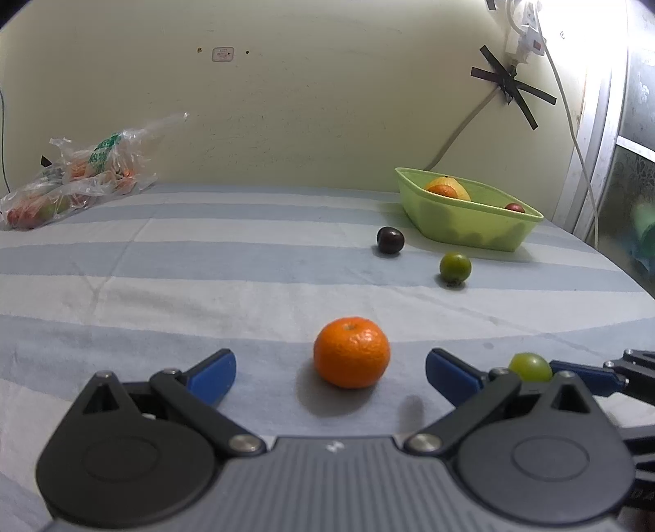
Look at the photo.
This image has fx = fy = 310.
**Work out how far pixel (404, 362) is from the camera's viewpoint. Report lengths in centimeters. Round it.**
17cm

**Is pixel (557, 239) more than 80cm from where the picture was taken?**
no

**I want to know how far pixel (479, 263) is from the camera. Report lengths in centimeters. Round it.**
29cm

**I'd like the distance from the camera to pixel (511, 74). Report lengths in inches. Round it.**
16in

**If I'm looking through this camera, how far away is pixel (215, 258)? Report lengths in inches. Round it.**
9in

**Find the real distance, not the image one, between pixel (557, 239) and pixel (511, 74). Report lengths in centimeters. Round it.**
32cm

